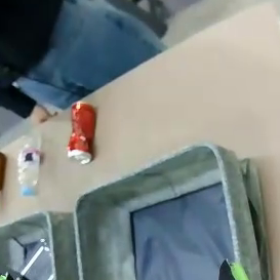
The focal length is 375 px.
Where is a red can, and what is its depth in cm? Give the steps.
Position in the image: (80, 131)
Opposite edges: (79, 161), (84, 102)
Size in pixels = √((84 − 79)² + (161 − 102)²) = 59 px
Physical size ≈ 13.0 cm
Depth = focal length × physical size ÷ size in pixels = 375 × 13.0 ÷ 59 = 82.6 cm
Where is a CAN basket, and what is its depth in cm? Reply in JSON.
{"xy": [105, 246], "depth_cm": 64.0}
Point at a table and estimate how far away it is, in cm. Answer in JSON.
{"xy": [218, 102], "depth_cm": 58.4}
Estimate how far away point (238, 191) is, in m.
0.436
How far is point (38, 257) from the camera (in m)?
0.862
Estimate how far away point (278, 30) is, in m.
0.516
